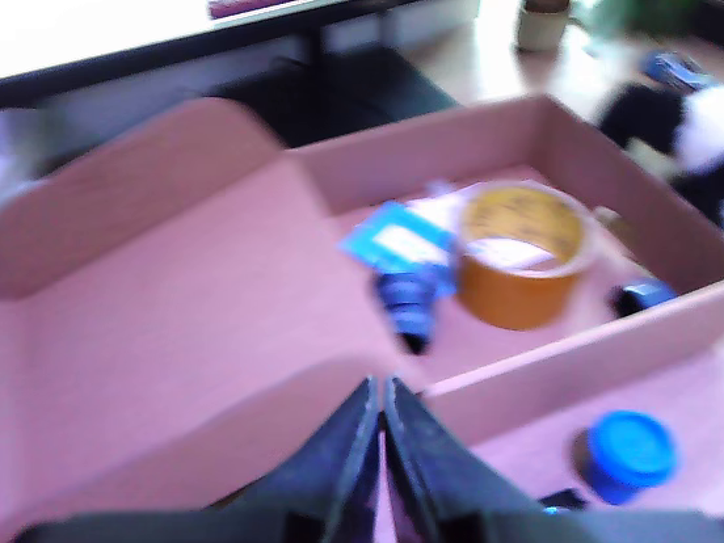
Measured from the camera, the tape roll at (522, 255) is 16 in away.
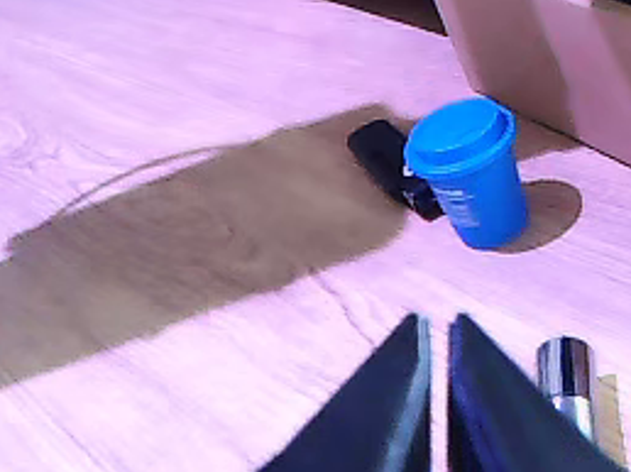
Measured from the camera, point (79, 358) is 16 in away.
